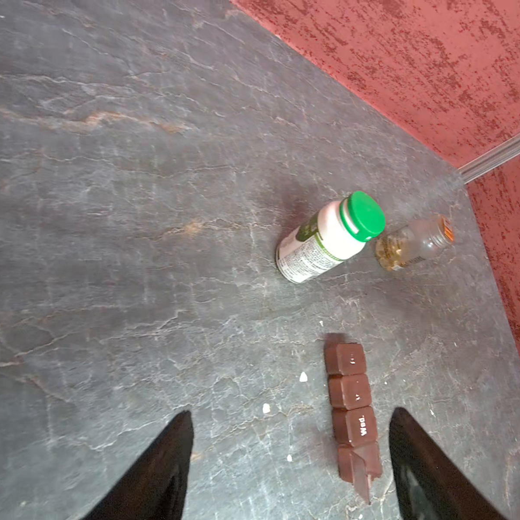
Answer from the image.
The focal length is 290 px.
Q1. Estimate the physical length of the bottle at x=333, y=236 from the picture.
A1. 11.3 cm

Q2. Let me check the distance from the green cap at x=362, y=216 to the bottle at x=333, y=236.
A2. 2.9 cm

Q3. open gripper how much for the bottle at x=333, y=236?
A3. 4.7 cm

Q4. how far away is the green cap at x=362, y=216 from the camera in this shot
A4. 24.2 cm

